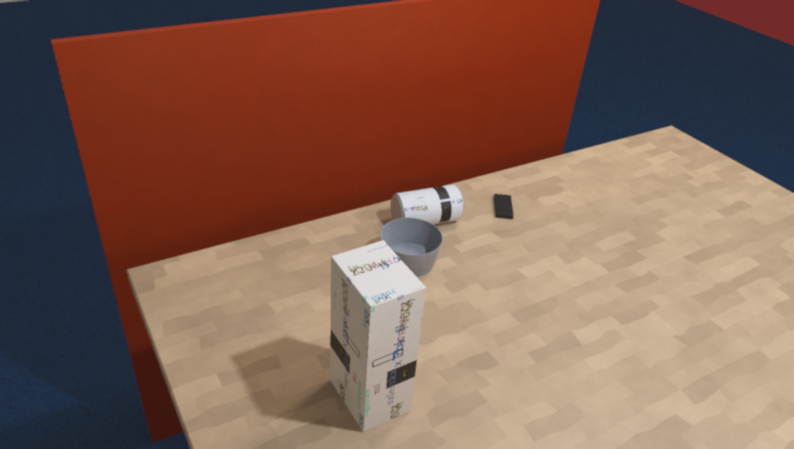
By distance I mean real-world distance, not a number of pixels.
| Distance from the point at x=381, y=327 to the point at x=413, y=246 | 41.8 cm |
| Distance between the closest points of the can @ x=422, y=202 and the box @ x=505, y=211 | 7.3 cm |
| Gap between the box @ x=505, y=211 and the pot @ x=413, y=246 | 17.1 cm |
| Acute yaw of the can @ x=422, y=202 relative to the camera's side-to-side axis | 21° |
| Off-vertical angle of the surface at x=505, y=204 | 90° |
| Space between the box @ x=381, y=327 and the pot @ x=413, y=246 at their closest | 18.5 cm |
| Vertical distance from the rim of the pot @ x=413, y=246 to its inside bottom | 4.8 cm |
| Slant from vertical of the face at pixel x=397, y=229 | 9° |
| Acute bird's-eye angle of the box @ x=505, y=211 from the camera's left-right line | 86° |
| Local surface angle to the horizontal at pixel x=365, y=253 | 0° |
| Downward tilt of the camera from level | 36° |
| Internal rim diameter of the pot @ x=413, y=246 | 10.2 cm |
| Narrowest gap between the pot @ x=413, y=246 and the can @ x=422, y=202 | 1.8 cm |
